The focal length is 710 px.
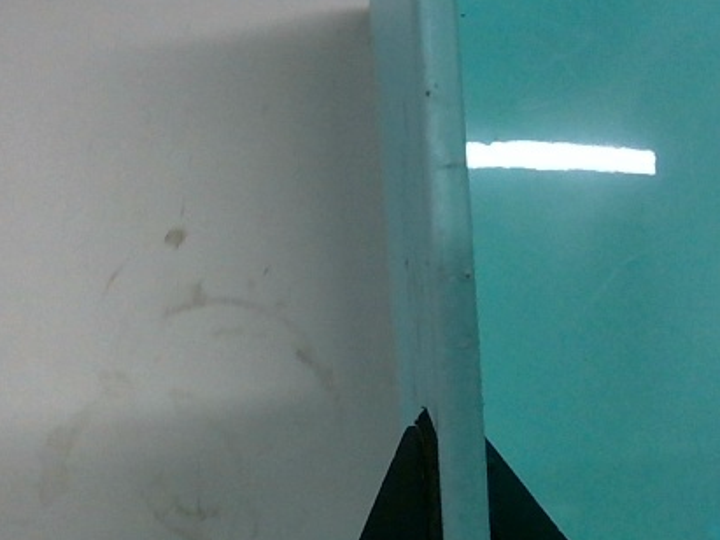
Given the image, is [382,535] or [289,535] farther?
[289,535]

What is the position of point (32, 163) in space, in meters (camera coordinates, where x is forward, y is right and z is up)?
(0.193, -0.087, 0.028)

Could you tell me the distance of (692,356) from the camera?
0.166 metres

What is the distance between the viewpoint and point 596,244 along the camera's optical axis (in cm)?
16.6

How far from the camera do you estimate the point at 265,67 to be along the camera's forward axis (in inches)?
7.86

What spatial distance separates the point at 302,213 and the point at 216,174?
0.026 metres

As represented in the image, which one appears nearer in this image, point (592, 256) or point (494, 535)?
point (494, 535)

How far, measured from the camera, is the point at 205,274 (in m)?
0.189

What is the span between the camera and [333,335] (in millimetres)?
187

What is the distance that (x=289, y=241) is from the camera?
0.628 ft

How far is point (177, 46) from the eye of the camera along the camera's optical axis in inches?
7.88

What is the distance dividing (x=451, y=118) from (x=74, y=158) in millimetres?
156

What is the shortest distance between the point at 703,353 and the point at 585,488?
0.043 meters

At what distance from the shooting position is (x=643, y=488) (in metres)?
0.161

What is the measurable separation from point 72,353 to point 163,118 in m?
0.067

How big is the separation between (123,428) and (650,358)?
0.130 metres

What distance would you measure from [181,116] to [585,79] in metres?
0.106

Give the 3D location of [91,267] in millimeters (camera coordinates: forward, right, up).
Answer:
(189, -71, 0)

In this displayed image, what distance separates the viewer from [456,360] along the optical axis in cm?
7.2

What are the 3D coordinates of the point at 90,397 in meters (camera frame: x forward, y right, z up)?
(0.181, -0.068, -0.032)
